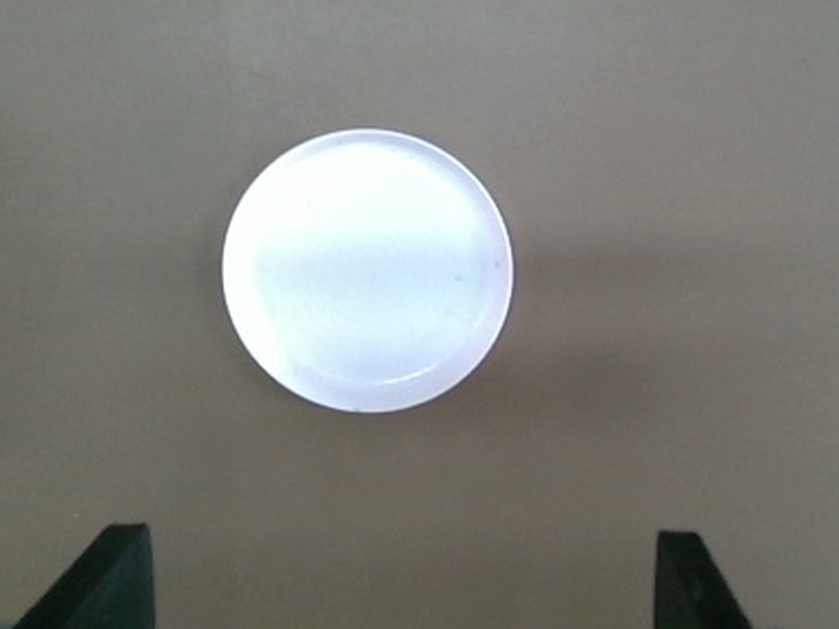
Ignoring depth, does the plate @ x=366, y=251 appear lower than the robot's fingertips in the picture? no
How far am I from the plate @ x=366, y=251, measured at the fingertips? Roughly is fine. 0.41 meters
